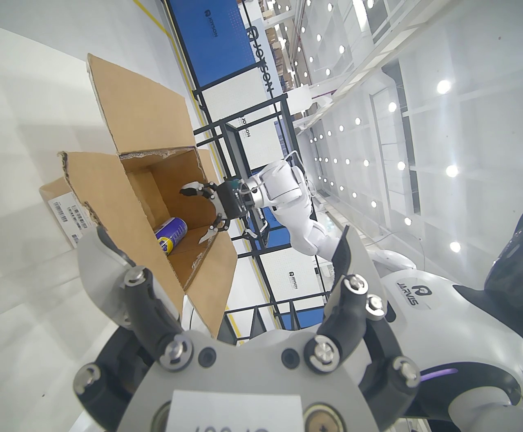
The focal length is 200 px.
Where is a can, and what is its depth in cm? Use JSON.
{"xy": [171, 232], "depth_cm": 48.1}
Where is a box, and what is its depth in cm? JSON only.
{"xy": [152, 119], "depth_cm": 33.5}
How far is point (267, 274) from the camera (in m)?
3.637
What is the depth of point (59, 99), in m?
0.340
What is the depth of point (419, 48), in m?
3.250
